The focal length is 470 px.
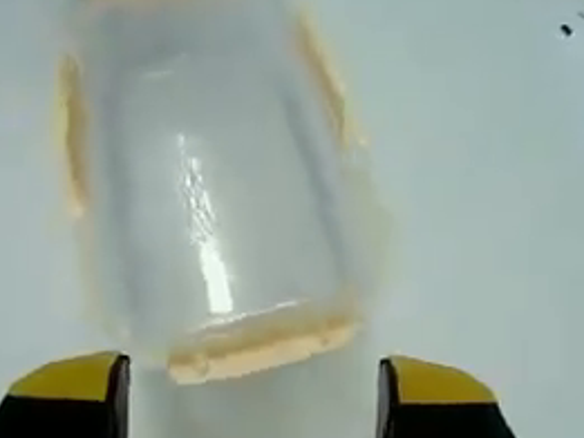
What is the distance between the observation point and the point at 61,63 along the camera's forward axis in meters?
0.261

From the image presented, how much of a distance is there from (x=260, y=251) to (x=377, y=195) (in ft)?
0.219

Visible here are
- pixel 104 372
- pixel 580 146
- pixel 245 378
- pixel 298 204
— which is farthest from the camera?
pixel 580 146

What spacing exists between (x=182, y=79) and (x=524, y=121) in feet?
0.698

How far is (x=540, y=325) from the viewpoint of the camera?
0.733ft

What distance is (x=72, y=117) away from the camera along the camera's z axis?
0.248 metres

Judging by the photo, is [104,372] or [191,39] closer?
[104,372]

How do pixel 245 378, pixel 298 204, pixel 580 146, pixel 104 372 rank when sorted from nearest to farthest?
pixel 104 372 < pixel 245 378 < pixel 298 204 < pixel 580 146

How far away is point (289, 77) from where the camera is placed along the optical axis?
26.6cm

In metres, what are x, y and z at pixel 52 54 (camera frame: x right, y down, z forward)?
(-0.155, -0.102, 0.263)

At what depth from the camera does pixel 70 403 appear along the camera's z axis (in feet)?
0.278

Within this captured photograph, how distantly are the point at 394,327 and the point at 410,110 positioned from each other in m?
0.123

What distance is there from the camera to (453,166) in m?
0.252

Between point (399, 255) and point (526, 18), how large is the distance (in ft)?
0.700

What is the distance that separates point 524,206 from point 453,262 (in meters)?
0.058

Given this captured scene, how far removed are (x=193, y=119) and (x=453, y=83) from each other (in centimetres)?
15.9

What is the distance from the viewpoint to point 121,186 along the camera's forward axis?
0.237 metres

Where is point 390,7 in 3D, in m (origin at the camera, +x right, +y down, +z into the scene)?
(0.069, -0.140, 0.290)

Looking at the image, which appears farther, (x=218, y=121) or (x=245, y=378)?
(x=218, y=121)

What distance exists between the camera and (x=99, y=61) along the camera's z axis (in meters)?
0.263

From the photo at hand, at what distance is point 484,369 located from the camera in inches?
8.47

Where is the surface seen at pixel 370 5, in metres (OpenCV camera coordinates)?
(0.055, -0.141, 0.290)
